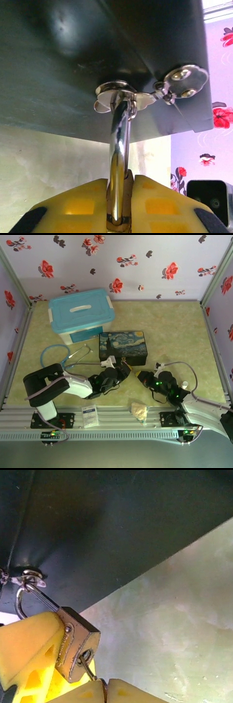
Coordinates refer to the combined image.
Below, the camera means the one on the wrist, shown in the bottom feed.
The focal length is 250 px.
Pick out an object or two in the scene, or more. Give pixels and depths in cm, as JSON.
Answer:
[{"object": "key", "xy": [85, 666], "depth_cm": 12.1}]

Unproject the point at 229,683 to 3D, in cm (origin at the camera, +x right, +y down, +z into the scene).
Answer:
(6.0, 5.1, 13.0)

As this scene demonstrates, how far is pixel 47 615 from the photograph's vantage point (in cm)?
12.0

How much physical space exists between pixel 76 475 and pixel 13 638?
0.256 feet

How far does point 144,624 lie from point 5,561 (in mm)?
115

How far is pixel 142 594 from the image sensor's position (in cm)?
20.2

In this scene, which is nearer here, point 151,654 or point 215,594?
point 215,594

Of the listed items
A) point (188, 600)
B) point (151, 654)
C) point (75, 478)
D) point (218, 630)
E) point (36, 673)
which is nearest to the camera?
point (75, 478)

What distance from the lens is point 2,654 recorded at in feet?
0.351

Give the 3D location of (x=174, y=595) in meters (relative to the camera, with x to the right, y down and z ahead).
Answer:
(0.040, 0.006, 0.170)

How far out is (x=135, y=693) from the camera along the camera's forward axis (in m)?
0.078

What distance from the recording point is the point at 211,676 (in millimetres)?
140

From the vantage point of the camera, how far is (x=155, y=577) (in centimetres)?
18.8

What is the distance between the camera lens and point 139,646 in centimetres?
20.3

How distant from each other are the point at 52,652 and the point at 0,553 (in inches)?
2.30

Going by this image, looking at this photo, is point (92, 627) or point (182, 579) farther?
point (182, 579)

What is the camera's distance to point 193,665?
0.152 metres
